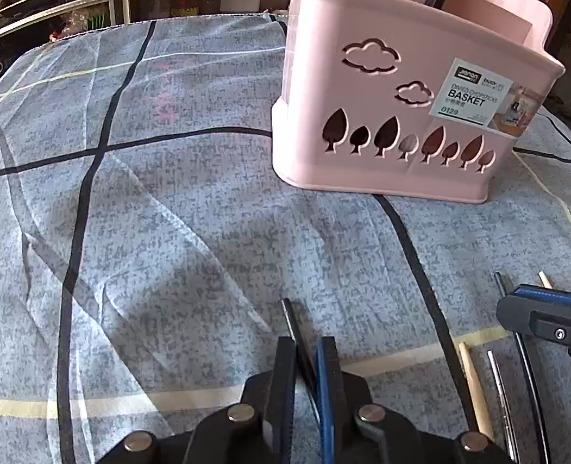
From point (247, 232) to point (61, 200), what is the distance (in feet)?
0.359

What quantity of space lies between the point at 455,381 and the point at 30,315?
189 mm

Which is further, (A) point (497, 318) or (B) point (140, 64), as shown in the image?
(B) point (140, 64)

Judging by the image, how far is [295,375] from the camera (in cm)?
10.1

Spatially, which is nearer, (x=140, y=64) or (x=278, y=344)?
(x=278, y=344)

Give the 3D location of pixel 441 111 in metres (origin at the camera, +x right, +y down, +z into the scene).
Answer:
(0.077, -0.063, 0.148)

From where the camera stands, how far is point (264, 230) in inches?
6.14

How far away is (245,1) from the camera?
1.113 meters

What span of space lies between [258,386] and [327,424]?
0.094 ft

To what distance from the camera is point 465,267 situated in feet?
0.515

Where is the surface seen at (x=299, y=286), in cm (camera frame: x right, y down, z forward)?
(0.6, 2.3, 14.0)

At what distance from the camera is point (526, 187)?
21.4 centimetres

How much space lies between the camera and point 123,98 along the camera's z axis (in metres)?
0.224

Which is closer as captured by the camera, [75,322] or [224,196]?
[75,322]

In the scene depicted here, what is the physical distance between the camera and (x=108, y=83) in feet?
0.801

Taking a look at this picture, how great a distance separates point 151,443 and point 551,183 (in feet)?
1.081

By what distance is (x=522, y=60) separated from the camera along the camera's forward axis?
0.382ft
